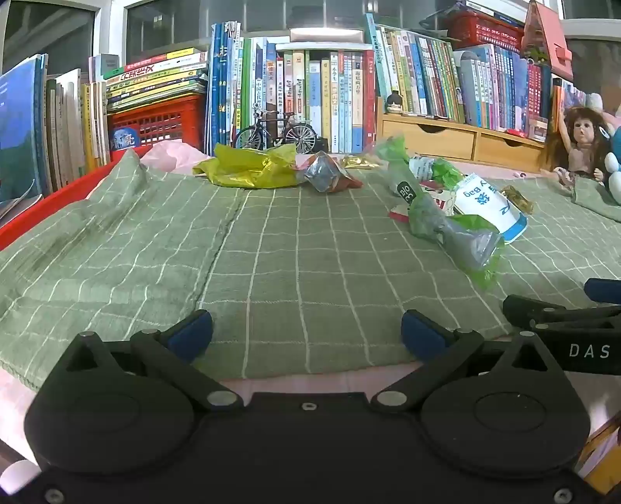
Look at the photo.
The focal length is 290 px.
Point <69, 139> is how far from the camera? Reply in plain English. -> The distance from the camera to point <69, 139> is 0.35 metres.
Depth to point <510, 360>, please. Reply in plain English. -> Seen from the camera, point <510, 360> lies at a depth of 0.06 metres.
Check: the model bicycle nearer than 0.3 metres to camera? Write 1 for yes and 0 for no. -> 0
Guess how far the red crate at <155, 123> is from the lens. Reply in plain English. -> Relative to the camera, the red crate at <155, 123> sits at a depth of 0.50 metres.
